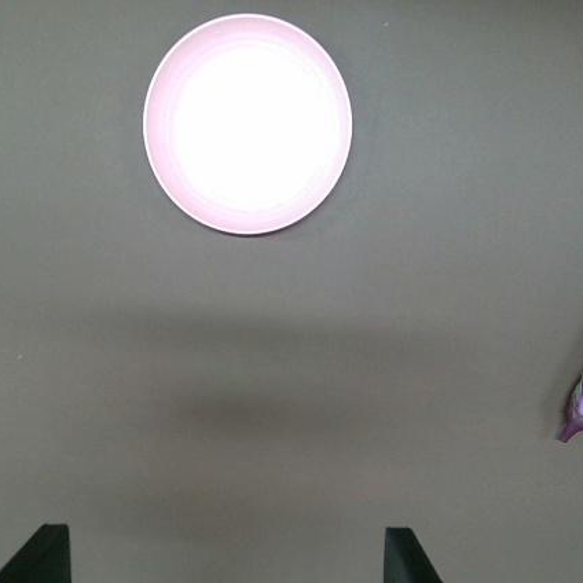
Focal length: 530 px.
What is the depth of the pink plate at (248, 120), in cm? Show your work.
Actual span ≈ 19.8 cm
Opposite edges: (172, 199), (322, 49)
Span in the image = √((322 - 172)² + (199 - 49)²) = 212 px
Depth = focal length · actual span / span in the image = 530 · 19.8 / 212 = 49.5 cm
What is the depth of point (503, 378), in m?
0.571
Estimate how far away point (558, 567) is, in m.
0.614
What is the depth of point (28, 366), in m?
0.584
